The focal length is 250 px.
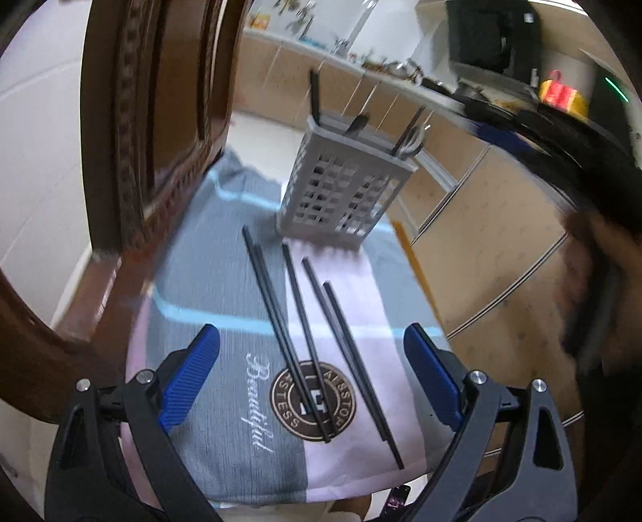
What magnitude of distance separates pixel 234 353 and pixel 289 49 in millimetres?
2209

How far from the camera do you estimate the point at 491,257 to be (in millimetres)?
581

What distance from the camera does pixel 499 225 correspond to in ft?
1.852

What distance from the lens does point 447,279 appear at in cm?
73.1

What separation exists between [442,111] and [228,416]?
120.0 centimetres

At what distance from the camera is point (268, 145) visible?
1.550 meters

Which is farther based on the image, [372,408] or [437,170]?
[437,170]

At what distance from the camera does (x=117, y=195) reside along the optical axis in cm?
10.6

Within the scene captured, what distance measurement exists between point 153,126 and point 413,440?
0.367 metres

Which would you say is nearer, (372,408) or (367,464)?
(367,464)

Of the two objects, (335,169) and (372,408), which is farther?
(335,169)

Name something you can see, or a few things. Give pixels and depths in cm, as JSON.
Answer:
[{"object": "grey slotted utensil basket", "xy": [341, 188], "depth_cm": 29.6}]

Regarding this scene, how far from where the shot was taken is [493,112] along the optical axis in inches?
4.68

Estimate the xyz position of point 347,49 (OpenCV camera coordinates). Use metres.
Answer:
(0.328, -1.871, 1.599)

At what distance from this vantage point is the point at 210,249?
279 millimetres

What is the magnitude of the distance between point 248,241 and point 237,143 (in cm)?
136.9

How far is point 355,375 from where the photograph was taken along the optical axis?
0.235m

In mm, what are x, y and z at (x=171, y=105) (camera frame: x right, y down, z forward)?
(-110, -121, 144)
